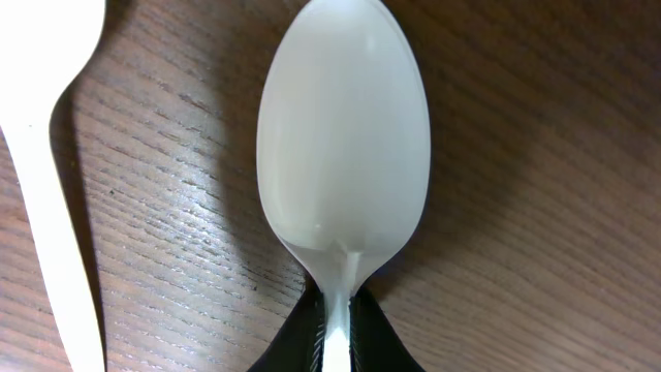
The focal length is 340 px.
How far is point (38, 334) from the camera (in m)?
0.10
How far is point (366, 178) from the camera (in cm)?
7.5
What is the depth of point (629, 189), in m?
0.08
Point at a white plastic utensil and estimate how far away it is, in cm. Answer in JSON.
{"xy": [343, 132], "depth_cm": 7.1}
